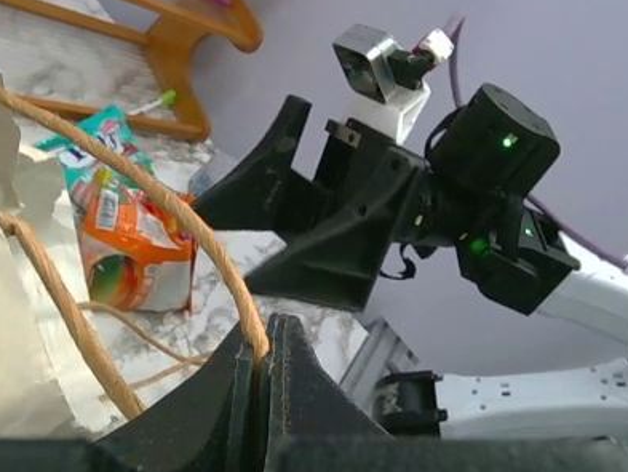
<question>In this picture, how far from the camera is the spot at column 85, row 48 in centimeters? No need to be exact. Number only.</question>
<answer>80</answer>
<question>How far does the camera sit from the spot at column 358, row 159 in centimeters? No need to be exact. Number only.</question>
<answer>41</answer>
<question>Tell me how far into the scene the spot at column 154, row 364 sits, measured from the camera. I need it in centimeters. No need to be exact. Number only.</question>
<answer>58</answer>
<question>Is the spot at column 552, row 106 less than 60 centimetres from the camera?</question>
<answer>No</answer>
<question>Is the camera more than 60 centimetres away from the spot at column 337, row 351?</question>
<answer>Yes</answer>
